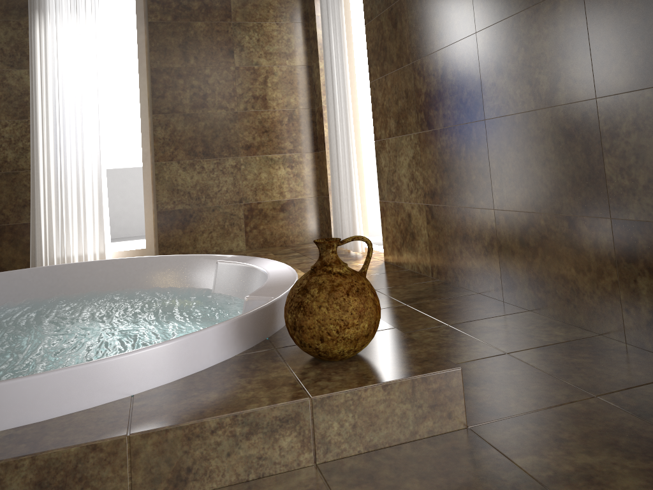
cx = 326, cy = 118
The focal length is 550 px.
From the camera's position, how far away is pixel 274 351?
4.48 feet

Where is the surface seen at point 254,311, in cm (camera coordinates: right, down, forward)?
(-19, 51, 144)

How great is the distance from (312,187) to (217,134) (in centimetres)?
86

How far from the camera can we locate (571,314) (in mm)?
1791

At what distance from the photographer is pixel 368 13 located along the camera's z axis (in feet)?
10.9

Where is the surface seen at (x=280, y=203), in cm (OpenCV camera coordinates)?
(-36, 67, 433)

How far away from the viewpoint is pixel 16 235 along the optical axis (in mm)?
3768

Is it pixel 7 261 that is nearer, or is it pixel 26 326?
pixel 26 326

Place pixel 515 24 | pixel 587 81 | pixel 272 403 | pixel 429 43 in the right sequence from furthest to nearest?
pixel 429 43 → pixel 515 24 → pixel 587 81 → pixel 272 403

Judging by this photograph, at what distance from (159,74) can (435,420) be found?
11.5 feet

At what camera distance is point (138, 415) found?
105cm

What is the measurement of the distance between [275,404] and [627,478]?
62 cm

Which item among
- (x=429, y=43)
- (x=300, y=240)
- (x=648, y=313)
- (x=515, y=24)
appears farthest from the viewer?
(x=300, y=240)

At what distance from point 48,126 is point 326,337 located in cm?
332

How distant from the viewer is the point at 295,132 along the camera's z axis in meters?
4.43

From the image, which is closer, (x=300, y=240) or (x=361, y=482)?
(x=361, y=482)

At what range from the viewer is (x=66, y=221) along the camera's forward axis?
12.5ft

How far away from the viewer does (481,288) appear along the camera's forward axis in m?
2.29

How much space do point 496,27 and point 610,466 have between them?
1.50 meters

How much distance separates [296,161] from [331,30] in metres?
1.12

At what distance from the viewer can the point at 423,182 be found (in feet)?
9.01

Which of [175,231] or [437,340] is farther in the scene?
[175,231]

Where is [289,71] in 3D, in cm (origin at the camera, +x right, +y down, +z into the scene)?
(-30, -38, 447)
